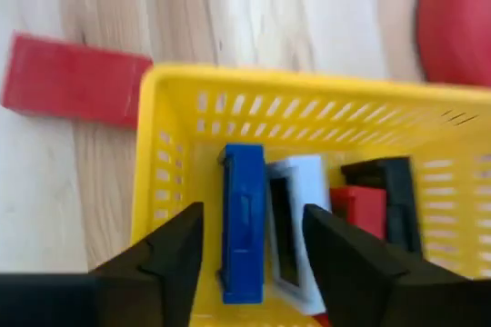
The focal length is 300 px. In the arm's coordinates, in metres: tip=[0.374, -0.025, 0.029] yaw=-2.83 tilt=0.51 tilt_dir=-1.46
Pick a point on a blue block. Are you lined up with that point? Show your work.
Blue block: at (241, 158)
Going straight down, the gripper lands at: (255, 215)
Error right in the picture ≈ -0.005 m
Error up in the picture ≈ 0.021 m
Picture right, in the arm's axes = (cos(yaw), sin(yaw)) = (cos(-2.83), sin(-2.83)) = (-0.952, -0.307)
Picture up, in the arm's axes = (-sin(yaw), cos(yaw)) = (0.307, -0.952)
Move = error right × picture right + error up × picture up = -0.005 × (-0.952, -0.307) + 0.021 × (0.307, -0.952) = (0.011, -0.018) m
Goal = tip + move = (0.374, -0.025) + (0.011, -0.018) = (0.385, -0.043) m
Distance to move = √(0.011² + (-0.018)²) = 0.021 m
Lined up (within 0.02 m)? 0.021 ≥ 0.02, so no
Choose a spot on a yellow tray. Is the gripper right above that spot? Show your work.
Yellow tray: at (352, 119)
Going straight down, the gripper lands at: (255, 215)
Error right in the picture ≈ 0.042 m
Error up in the picture ≈ 0.040 m
Picture right, in the arm's axes = (cos(yaw), sin(yaw)) = (cos(-2.83), sin(-2.83)) = (-0.952, -0.307)
Picture up, in the arm's axes = (-sin(yaw), cos(yaw)) = (0.307, -0.952)
Move = error right × picture right + error up × picture up = 0.042 × (-0.952, -0.307) + 0.040 × (0.307, -0.952) = (-0.028, -0.051) m
Goal = tip + move = (0.374, -0.025) + (-0.028, -0.051) = (0.346, -0.076) m
Distance to move = √((-0.028)² + (-0.051)²) = 0.058 m
Lined up (within 0.02 m)? 0.058 ≥ 0.02, so no
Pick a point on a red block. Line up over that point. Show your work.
Red block: at (72, 81)
Going straight down, the gripper lands at: (255, 215)
Error right in the picture ≈ -0.078 m
Error up in the picture ≈ 0.059 m
Picture right, in the arm's axes = (cos(yaw), sin(yaw)) = (cos(-2.83), sin(-2.83)) = (-0.952, -0.307)
Picture up, in the arm's axes = (-sin(yaw), cos(yaw)) = (0.307, -0.952)
Move = error right × picture right + error up × picture up = -0.078 × (-0.952, -0.307) + 0.059 × (0.307, -0.952) = (0.092, -0.032) m
Goal = tip + move = (0.374, -0.025) + (0.092, -0.032) = (0.466, -0.057) m
Distance to move = √(0.092² + (-0.032)²) = 0.097 m
Lined up before moving (within 0.02 m)? 0.097 ≥ 0.02, so no
